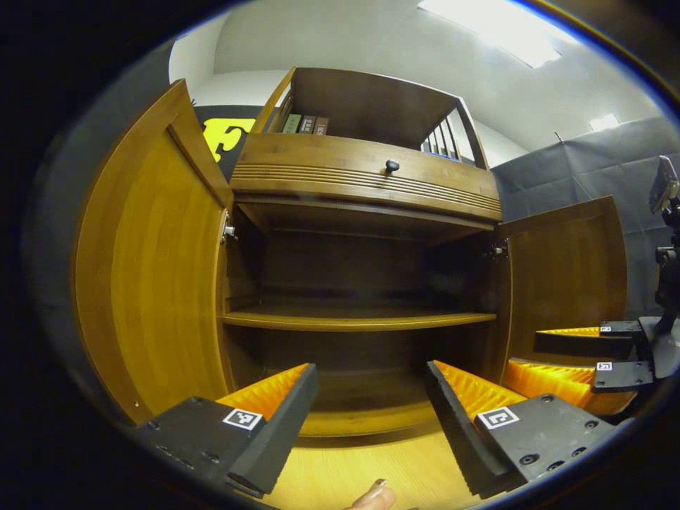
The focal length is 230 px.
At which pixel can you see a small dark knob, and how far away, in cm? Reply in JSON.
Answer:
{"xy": [391, 166], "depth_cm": 38.1}

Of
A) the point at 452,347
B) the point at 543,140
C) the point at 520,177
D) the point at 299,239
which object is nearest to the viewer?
the point at 452,347

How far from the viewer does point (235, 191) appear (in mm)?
352

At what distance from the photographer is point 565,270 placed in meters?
0.25

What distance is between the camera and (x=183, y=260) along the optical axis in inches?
7.85

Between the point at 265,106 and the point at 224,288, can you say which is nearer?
the point at 224,288

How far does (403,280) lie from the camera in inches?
28.38

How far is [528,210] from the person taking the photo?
921 mm

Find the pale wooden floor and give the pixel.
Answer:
(358, 474)

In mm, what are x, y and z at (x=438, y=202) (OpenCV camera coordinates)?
(189, -116, 398)

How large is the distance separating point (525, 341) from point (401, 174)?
0.46 m

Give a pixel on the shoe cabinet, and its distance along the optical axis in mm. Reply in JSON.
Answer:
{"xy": [358, 282], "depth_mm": 705}

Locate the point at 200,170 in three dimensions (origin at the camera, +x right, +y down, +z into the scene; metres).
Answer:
(-0.155, -0.103, 0.197)

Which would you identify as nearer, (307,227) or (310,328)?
(310,328)

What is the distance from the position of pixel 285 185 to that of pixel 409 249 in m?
0.51

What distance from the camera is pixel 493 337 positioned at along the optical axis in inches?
15.47

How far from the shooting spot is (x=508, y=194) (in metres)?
1.05

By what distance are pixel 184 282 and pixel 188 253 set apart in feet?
0.12

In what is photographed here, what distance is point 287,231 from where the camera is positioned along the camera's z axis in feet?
2.29

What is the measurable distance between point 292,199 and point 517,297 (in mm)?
488
